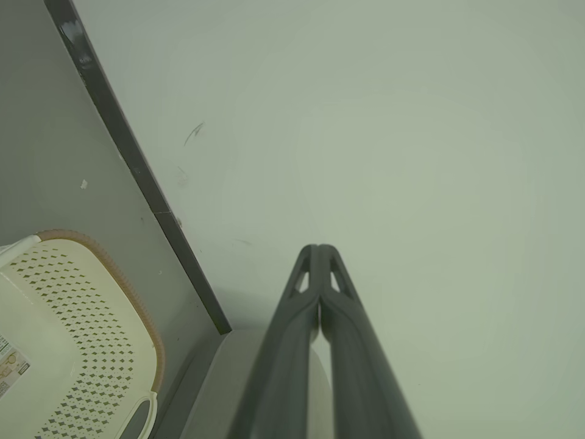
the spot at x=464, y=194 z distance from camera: 51.4cm.
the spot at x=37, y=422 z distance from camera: 42.7cm.
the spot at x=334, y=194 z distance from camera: 57.8cm.
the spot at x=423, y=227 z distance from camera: 57.3cm.
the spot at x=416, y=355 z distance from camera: 78.8cm.
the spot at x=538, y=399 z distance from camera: 78.4cm.
